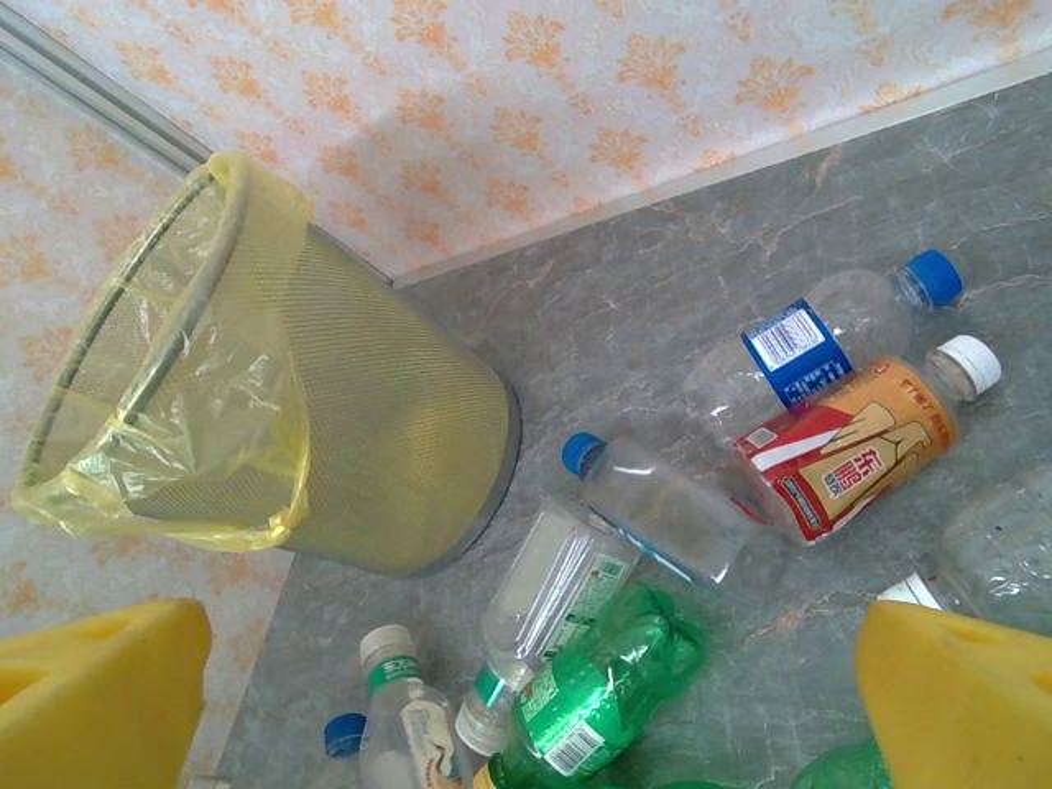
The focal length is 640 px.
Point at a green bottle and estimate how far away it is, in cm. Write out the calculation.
Position in the image: (582, 710)
Edges: (548, 668), (627, 747)
Span in the image = √((627 − 548)² + (747 − 668)²) = 112 px
Real span ≈ 5.8 cm
Distance = focal length × real span / span in the image = 640 × 5.8 / 112 = 33.1 cm
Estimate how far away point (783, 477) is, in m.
0.312
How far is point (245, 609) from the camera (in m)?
0.733
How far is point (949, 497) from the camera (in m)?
0.323
